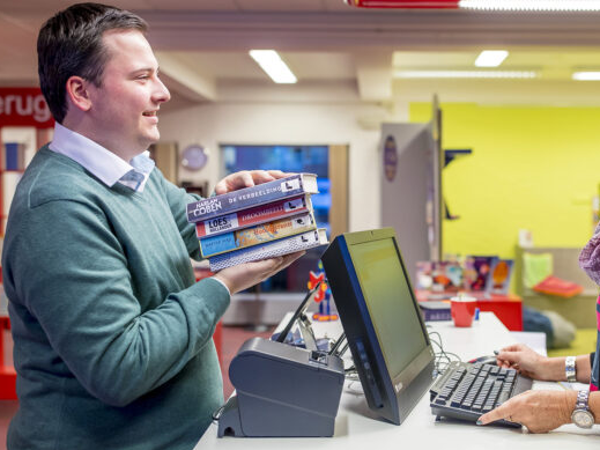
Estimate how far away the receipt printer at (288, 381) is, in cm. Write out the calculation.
Edge pixels: (229, 379), (345, 379)
Physical span ≈ 21.9 cm
Span in the image = 345 - 229 = 116 px
Focal length ≈ 620 px
Distance from the camera = focal length * physical span / span in the image = 620 * 21.9 / 116 = 117.1 cm
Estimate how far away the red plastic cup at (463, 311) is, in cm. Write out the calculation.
Edge pixels: (463, 295), (463, 327)
Physical span ≈ 12.8 cm
Span in the image = 327 - 295 = 32 px
Distance from the camera = focal length * physical span / span in the image = 620 * 12.8 / 32 = 248.0 cm
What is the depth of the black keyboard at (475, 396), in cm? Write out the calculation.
Edge pixels: (432, 385), (530, 389)
Physical span ≈ 22.5 cm
Span in the image = sqrt((530 - 432)^2 + (389 - 385)^2) = 98 px
Distance from the camera = focal length * physical span / span in the image = 620 * 22.5 / 98 = 142.3 cm
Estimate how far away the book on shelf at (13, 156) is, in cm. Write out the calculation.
Edge pixels: (15, 142), (15, 171)
Physical span ≈ 23.0 cm
Span in the image = 171 - 142 = 29 px
Distance from the camera = focal length * physical span / span in the image = 620 * 23.0 / 29 = 491.7 cm
